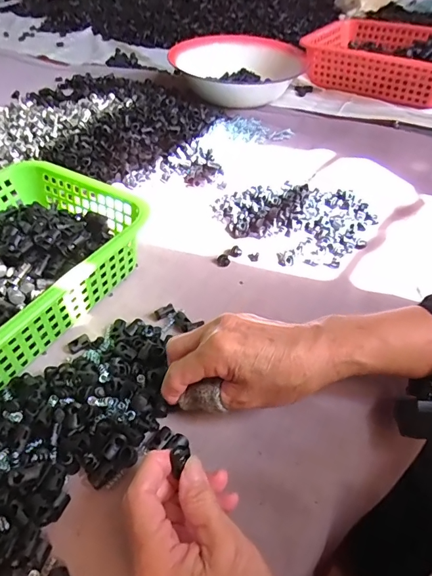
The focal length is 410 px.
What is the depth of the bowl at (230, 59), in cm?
78.4
